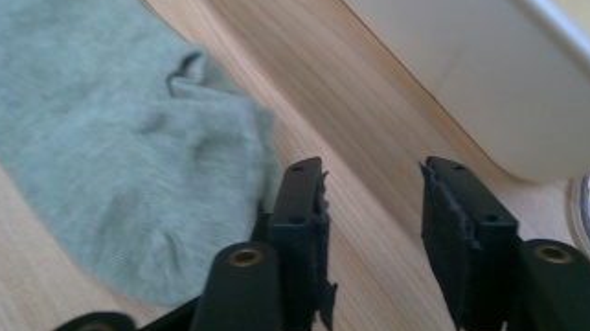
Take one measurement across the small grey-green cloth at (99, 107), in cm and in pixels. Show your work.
Actual span ≈ 8.2 cm
Edge pixels: (20, 190), (174, 32)
Apparent span = √((174 − 20)² + (190 − 32)²) = 221 px
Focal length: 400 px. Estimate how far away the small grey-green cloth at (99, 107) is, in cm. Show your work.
Distance from the camera = focal length × actual span / apparent span = 400 × 8.2 / 221 = 14.8 cm
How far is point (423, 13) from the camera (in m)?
0.118
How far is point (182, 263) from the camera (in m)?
0.142
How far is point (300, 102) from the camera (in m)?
0.155
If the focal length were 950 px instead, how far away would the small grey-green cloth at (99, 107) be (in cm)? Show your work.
Distance from the camera = focal length × actual span / apparent span = 950 × 8.2 / 221 = 35.2 cm
